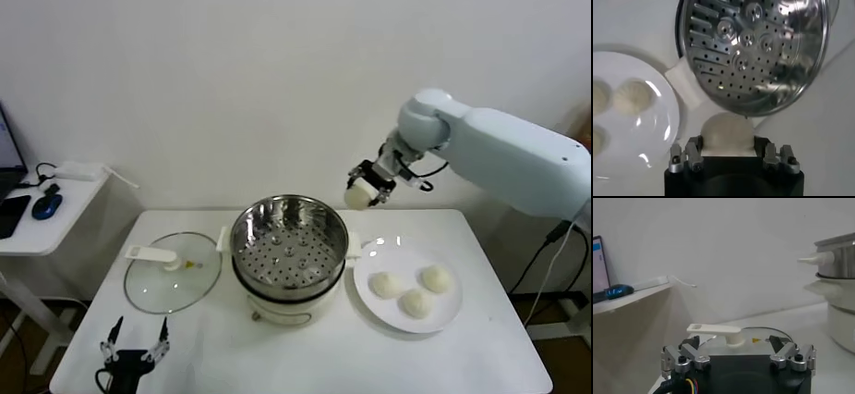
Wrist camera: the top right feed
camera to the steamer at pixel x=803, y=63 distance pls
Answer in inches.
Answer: 15.4in
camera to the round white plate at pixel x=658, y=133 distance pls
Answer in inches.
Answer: 18.6in
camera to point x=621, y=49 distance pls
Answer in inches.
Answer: 16.1in
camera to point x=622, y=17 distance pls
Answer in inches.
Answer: 15.7in
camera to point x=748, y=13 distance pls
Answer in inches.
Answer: 14.0in
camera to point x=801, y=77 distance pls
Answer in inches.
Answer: 14.8in
